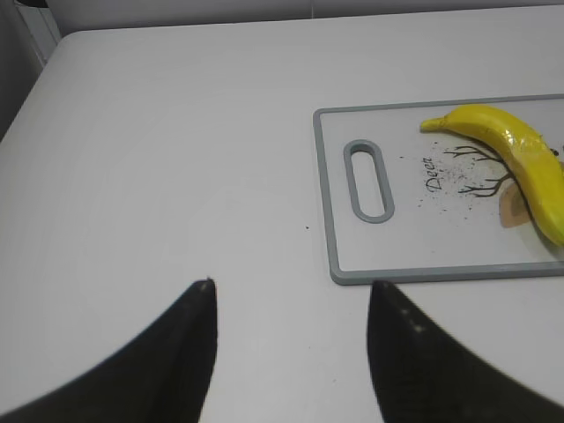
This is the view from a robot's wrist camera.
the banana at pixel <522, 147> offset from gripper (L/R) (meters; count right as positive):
+0.222
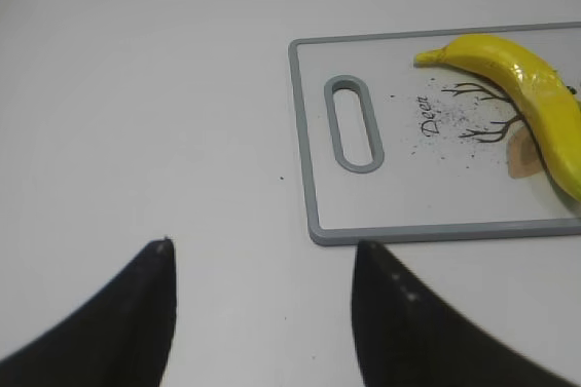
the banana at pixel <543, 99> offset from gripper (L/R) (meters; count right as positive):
+0.225
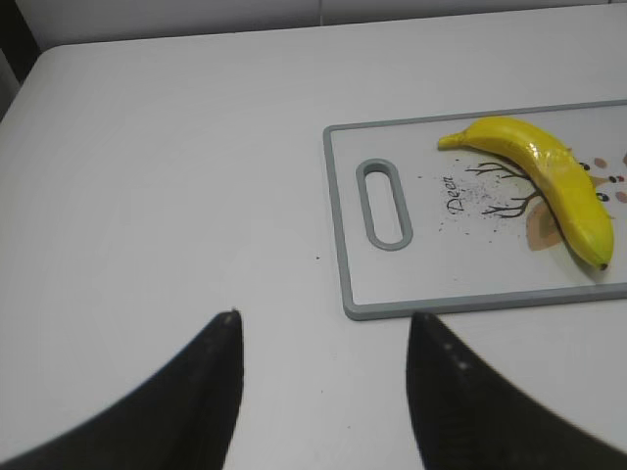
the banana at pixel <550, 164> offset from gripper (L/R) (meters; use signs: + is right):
+0.199
